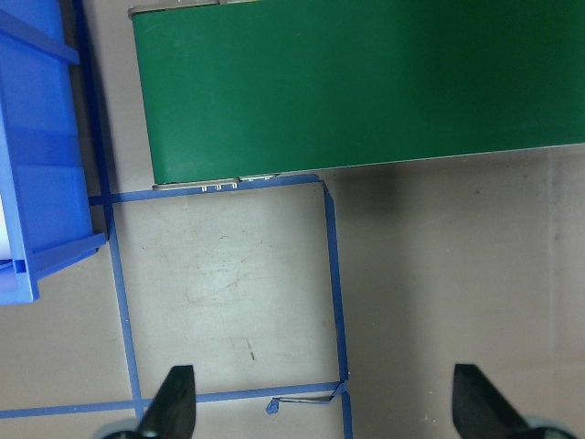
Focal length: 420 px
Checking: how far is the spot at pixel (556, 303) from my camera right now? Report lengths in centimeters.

47.2 centimeters

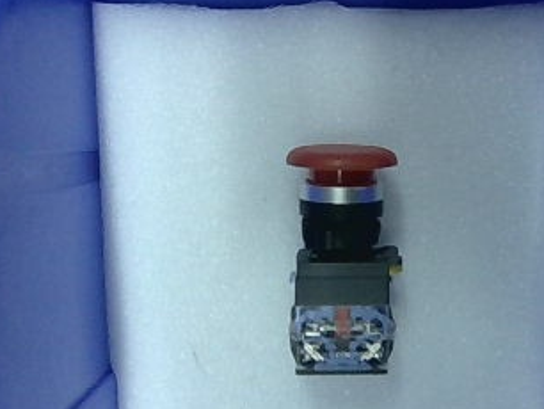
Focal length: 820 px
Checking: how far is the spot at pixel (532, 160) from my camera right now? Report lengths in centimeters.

29.7 centimeters

